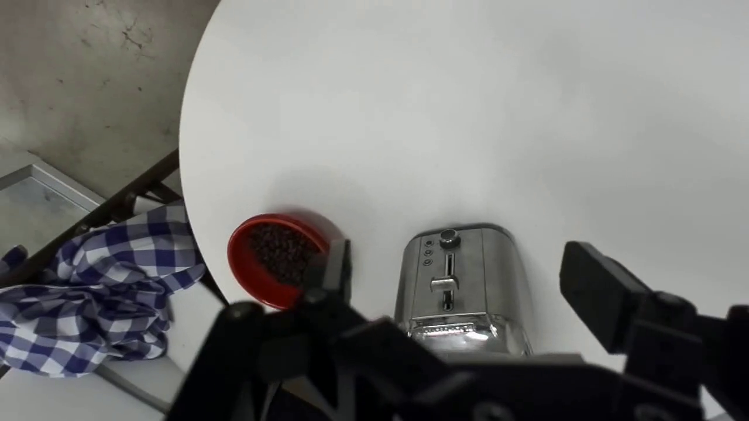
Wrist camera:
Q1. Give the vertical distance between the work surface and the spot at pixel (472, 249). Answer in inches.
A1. 2.8 inches.

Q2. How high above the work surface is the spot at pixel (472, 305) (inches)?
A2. 6.5 inches.

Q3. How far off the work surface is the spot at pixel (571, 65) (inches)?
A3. 0.0 inches.

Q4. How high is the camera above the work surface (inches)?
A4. 20.4 inches.

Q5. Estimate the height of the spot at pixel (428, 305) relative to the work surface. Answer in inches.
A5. 6.2 inches.

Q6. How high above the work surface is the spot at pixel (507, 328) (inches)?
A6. 7.3 inches.

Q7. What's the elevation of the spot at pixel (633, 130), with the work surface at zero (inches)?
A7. 0.0 inches.

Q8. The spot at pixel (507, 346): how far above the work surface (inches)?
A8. 7.9 inches.

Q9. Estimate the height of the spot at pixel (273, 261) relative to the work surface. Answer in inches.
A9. 1.5 inches.

